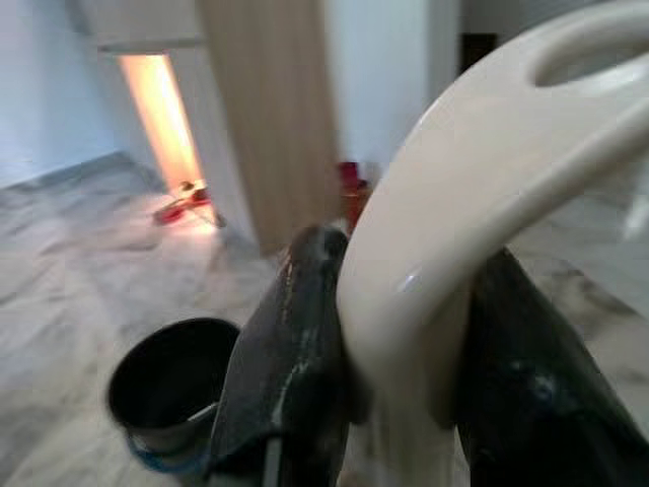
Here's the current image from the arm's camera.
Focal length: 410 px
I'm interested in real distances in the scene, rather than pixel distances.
Quick check: how far is the spot at (105,445) from the spot at (338,347)?
43.7 inches
Give me the range from the camera to the spot at (163,378).
35.2 inches
How far off is the spot at (338,347) from whoever took this picture?
2.4 inches
I need the actual distance from the spot at (149,384) to the spot at (163,378), not the on-screen one.
1.3 inches
How far does the spot at (348,353) lie from the point of view of this shot?
2.4 inches
Camera-to-spot at (430,25) range?
41.0 inches
Need depth of the spot at (149,384) from the camera.
34.2 inches
